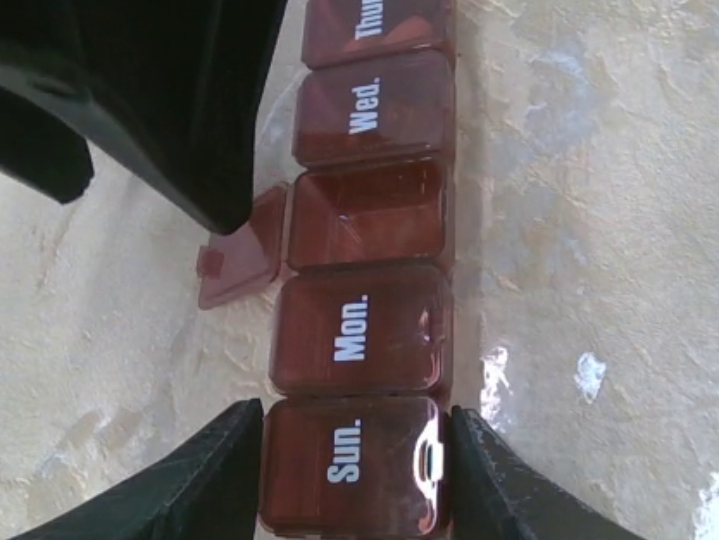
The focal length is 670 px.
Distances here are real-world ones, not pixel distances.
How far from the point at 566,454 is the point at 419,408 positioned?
0.119 feet

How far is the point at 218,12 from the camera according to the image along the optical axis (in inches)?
5.13

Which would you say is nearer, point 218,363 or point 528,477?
point 528,477

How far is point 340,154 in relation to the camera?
6.40 inches

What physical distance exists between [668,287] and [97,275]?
16.0 cm

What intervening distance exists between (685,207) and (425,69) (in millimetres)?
69

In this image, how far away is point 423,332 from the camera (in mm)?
137

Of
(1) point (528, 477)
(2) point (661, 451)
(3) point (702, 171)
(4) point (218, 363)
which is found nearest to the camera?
(1) point (528, 477)

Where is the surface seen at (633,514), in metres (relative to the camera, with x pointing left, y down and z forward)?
(-0.056, 0.050, 0.132)

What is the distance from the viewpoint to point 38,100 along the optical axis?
114 millimetres

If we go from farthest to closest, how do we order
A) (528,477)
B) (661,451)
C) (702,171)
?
(702,171), (661,451), (528,477)

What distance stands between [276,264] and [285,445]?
58 millimetres

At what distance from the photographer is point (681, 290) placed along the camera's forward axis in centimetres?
14.6

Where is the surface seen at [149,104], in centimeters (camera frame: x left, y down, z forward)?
(3.8, -3.0, 12.6)

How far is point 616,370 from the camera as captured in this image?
0.144 meters

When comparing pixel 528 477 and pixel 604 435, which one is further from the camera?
pixel 604 435

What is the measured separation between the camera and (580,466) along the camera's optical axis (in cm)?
13.9

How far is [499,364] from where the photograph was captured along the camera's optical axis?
0.154 m

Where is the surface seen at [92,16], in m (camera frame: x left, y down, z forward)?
(0.042, -0.040, 0.110)

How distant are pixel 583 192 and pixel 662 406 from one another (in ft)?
0.180

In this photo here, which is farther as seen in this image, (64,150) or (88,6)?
(64,150)

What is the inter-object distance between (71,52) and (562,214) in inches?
4.37

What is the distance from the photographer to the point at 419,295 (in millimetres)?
141
